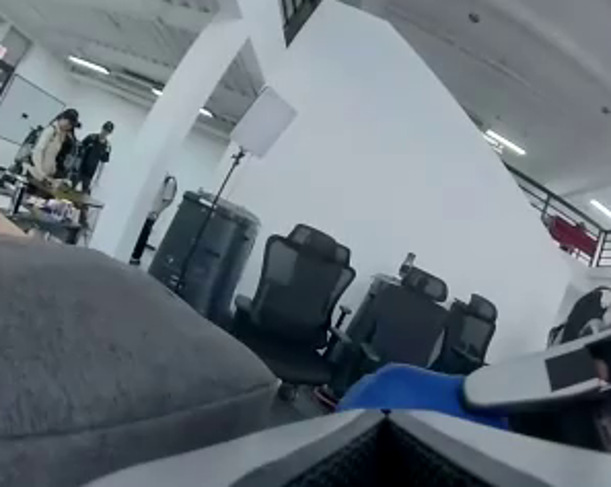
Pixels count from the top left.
Give an estimate of the distance between the surface at (540, 416) and the surface at (315, 241). -> 6.4 ft
The surface at (371, 204) further away than the cloth near (408, 391)? -> yes
How far away does the surface at (540, 416) sit from the point where this was shot? -> 0.5 ft
